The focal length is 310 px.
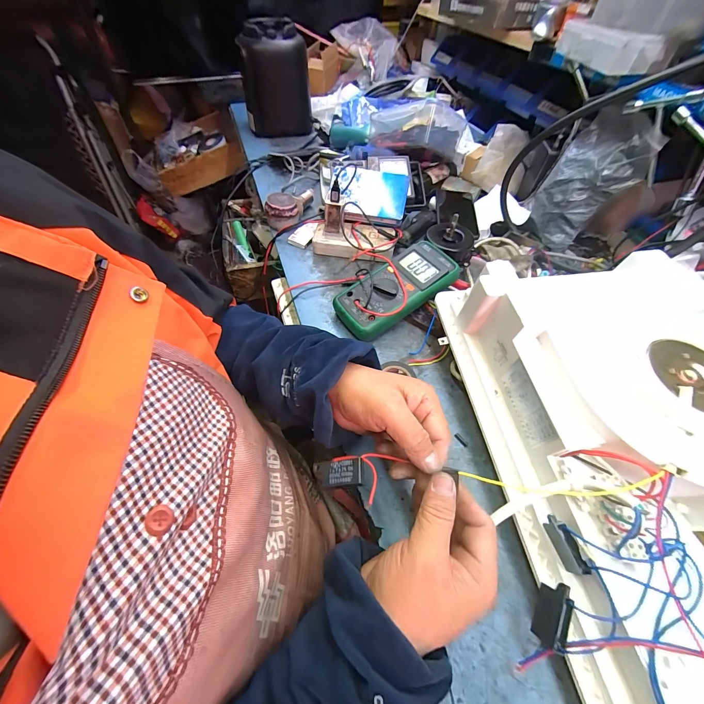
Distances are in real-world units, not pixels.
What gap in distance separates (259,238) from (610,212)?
0.712 meters

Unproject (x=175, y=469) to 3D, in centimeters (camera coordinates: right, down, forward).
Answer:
(-12.0, 8.0, 20.8)

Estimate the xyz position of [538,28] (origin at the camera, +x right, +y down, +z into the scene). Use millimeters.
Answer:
(322, -557, 528)

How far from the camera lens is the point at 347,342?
0.297 meters

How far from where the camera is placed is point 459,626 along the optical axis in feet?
0.669

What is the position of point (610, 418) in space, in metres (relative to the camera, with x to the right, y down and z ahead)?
(0.228, 0.059, 0.270)

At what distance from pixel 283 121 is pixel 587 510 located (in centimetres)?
114.4

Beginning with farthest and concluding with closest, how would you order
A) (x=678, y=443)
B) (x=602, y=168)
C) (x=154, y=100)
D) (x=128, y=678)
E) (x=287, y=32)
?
(x=154, y=100)
(x=287, y=32)
(x=602, y=168)
(x=678, y=443)
(x=128, y=678)

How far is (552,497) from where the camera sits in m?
0.275

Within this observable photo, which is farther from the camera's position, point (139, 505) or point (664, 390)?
point (664, 390)

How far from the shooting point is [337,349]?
293mm

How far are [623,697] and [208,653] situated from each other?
0.300m

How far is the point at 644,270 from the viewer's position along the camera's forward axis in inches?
14.68

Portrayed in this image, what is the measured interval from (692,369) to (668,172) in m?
0.449

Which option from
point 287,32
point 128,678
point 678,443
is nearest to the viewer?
point 128,678

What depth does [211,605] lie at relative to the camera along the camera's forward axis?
0.668 ft

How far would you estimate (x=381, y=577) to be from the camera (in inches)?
8.48

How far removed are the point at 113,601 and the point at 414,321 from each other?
0.431m

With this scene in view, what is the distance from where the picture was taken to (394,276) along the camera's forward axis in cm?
47.2

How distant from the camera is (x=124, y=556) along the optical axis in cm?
16.3

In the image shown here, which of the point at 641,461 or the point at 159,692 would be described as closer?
the point at 159,692

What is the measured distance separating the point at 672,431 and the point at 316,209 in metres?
0.672

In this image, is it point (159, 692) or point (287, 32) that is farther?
point (287, 32)
